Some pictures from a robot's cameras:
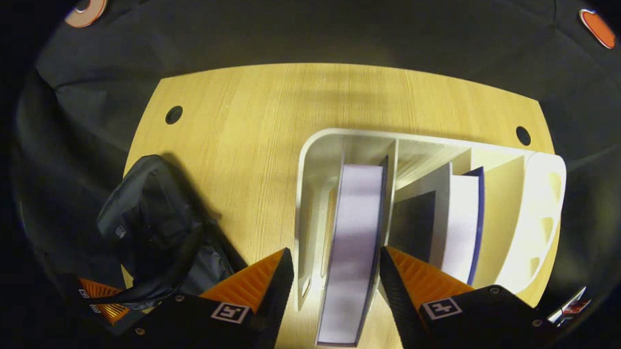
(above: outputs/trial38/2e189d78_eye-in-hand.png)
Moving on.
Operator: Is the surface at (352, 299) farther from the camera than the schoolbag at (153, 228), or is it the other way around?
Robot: the schoolbag at (153, 228)
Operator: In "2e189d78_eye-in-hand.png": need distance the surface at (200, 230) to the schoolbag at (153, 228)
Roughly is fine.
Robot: 11 centimeters
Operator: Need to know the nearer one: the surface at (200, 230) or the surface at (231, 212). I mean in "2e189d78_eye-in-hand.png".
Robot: the surface at (200, 230)
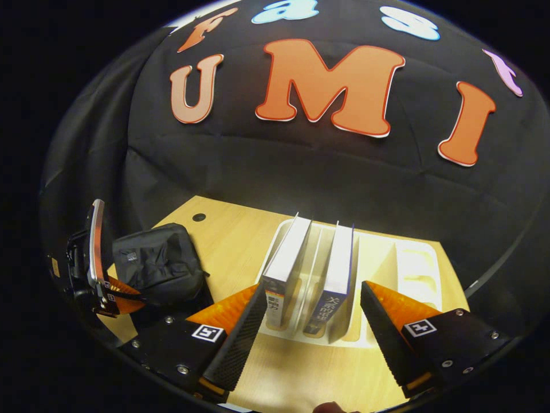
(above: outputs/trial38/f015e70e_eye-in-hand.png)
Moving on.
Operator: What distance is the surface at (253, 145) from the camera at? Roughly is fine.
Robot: 53 centimeters
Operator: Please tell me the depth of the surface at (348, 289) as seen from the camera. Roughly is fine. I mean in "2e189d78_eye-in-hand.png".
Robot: 13 centimeters
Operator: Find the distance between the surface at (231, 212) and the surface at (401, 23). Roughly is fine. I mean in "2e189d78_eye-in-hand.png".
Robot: 47 centimeters
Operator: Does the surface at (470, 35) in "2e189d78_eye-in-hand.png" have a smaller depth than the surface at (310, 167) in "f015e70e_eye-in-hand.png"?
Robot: yes
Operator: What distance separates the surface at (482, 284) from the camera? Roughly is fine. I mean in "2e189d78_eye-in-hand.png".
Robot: 20 centimeters
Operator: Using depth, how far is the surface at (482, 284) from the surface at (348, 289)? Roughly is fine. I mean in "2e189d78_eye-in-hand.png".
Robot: 24 centimeters
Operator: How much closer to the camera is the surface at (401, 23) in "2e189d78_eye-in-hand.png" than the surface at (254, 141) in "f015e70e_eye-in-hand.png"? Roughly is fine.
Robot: 30 centimeters
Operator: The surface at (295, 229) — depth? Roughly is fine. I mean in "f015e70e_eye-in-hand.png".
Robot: 28 centimeters
